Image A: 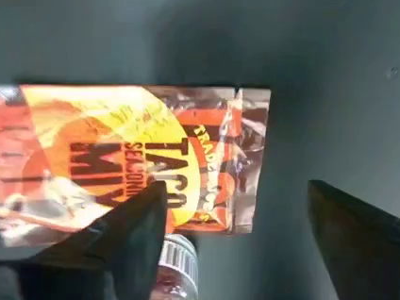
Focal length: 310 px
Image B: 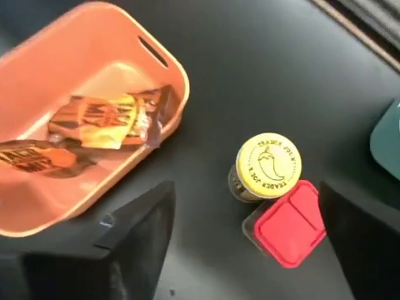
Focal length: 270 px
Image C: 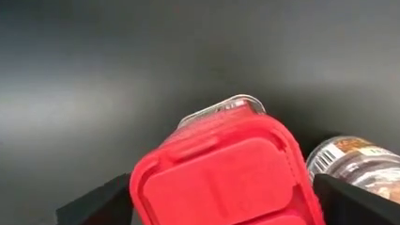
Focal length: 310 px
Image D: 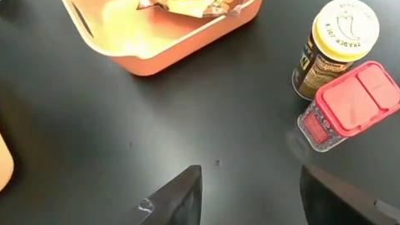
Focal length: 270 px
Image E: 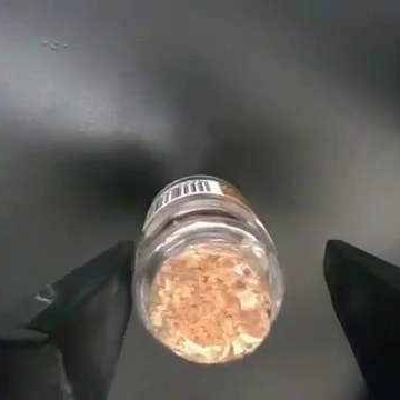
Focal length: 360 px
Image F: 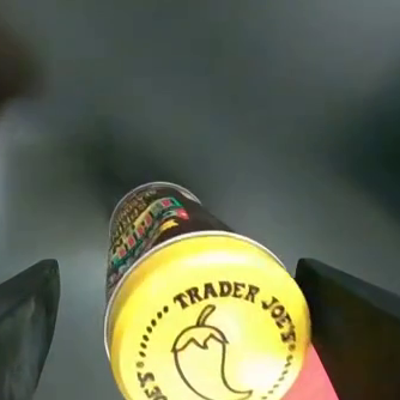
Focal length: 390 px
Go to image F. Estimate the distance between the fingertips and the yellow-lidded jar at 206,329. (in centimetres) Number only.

2.5

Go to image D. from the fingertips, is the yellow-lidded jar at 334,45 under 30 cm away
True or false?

True.

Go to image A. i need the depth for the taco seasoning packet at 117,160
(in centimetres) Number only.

14.1

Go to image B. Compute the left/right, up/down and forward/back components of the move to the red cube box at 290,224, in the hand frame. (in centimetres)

right: 3.9, down: 8.1, forward: 9.0

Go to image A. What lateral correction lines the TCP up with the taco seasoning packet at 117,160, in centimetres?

left: 5.7

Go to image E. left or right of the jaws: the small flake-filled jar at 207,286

left

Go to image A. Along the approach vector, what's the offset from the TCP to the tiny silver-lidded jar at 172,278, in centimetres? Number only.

1.2

